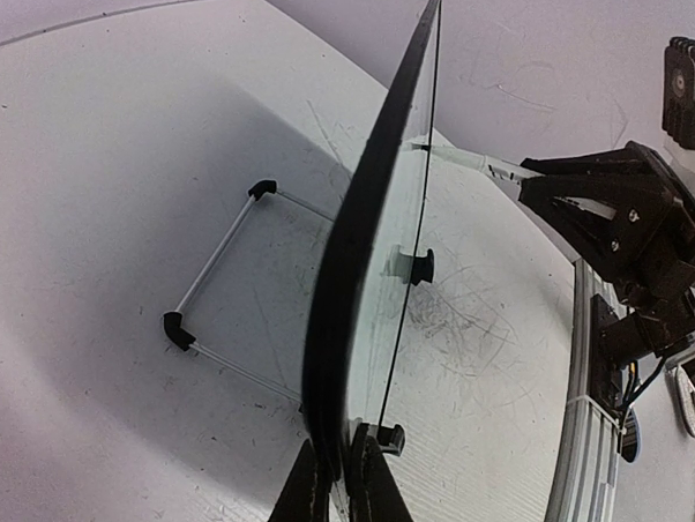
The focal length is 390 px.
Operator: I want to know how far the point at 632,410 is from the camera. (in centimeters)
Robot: about 41.7 cm
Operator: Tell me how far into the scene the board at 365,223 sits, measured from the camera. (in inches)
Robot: about 2.4 in
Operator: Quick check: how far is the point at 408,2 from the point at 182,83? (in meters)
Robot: about 0.363 m
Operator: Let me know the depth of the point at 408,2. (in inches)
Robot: about 19.6 in
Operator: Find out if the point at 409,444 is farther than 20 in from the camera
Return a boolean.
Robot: false
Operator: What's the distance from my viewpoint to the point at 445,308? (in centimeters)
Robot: about 36.0 cm
